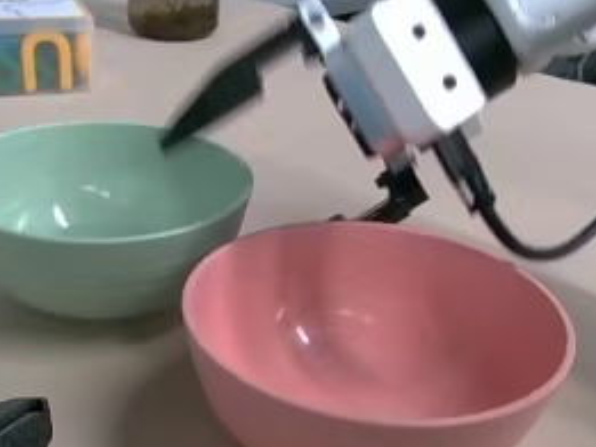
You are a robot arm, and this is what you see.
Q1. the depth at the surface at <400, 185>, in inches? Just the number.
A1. 15

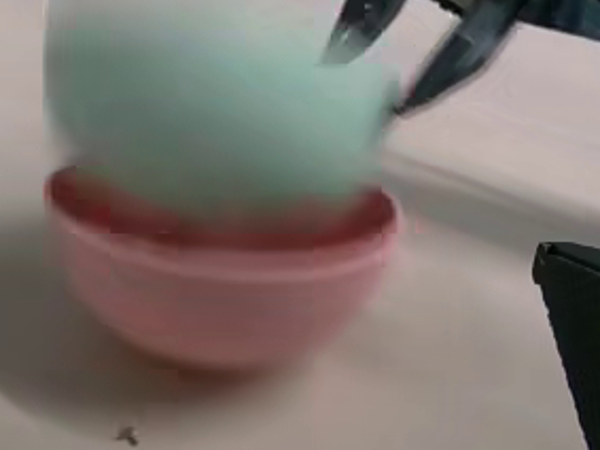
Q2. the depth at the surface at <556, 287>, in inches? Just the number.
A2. 4

